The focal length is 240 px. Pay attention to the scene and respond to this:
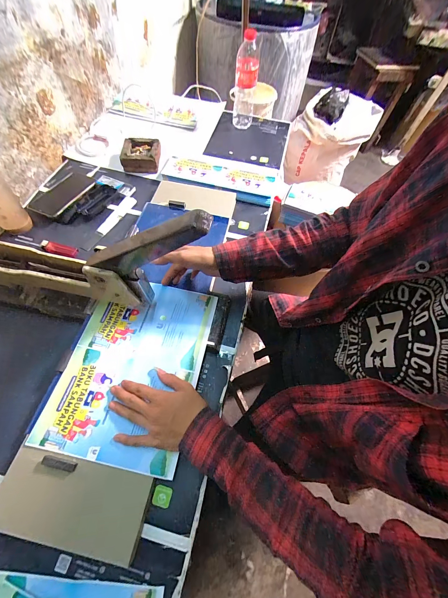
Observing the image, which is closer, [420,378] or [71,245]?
[420,378]

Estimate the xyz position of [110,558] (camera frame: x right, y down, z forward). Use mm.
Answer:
(-143, 328, 303)

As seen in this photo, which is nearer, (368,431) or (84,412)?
(368,431)

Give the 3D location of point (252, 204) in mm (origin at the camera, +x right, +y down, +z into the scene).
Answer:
(77, -255, 645)

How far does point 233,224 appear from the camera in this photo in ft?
2.027

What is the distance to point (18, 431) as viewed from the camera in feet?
1.273

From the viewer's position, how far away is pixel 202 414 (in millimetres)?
350

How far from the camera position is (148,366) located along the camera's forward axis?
0.414 m

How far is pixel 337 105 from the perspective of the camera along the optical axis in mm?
1441

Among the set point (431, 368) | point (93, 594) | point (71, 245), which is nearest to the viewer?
point (431, 368)

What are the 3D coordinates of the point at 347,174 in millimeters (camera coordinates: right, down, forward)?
(1102, -1105, 2133)

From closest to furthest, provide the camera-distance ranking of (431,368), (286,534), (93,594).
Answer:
(431,368), (286,534), (93,594)

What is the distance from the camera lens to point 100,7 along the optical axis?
2.148 ft

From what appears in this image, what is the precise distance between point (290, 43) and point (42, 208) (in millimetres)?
1470

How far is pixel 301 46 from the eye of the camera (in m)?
1.247

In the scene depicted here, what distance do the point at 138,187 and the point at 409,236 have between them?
0.624 metres

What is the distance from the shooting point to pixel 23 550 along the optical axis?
32.5cm

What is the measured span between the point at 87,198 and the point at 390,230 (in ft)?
2.137

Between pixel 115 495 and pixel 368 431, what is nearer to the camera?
pixel 368 431

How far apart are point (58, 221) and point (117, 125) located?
1.455 feet

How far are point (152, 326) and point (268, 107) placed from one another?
1.174 meters

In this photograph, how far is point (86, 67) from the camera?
693 mm

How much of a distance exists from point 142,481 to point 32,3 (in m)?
0.965
